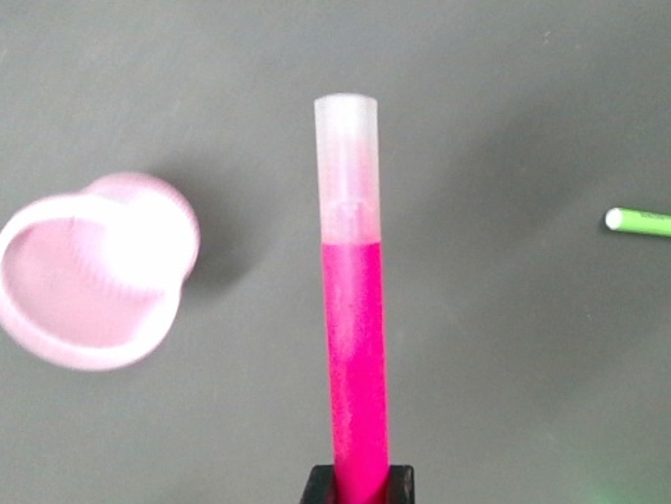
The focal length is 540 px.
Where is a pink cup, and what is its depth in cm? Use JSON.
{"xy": [90, 270], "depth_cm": 36.3}
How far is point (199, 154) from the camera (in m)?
0.353
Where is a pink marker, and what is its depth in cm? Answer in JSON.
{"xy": [353, 353], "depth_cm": 13.6}
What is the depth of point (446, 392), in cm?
46.2
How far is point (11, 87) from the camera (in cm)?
31.9
